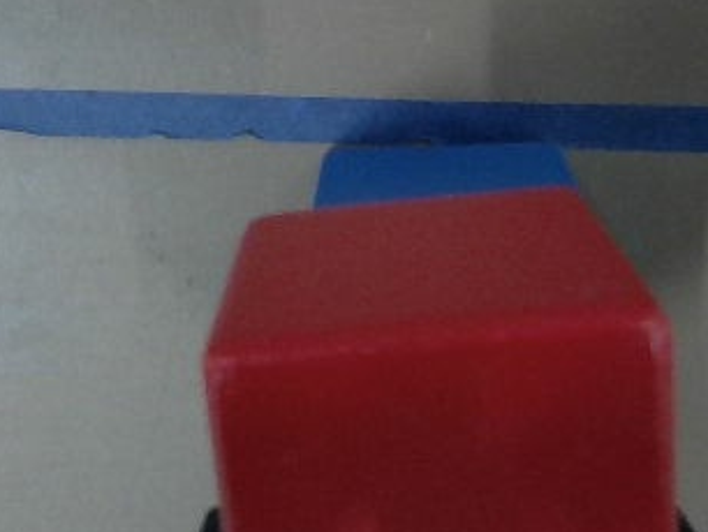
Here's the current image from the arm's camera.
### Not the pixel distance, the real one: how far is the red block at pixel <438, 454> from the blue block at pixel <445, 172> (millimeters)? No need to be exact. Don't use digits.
Ninety-one millimetres

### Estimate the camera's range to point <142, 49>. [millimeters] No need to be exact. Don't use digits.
Two hundred twelve millimetres

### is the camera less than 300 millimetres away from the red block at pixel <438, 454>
Yes

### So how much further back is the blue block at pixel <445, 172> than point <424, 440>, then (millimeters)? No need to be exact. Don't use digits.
Eighty-three millimetres

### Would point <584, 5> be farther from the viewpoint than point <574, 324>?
Yes

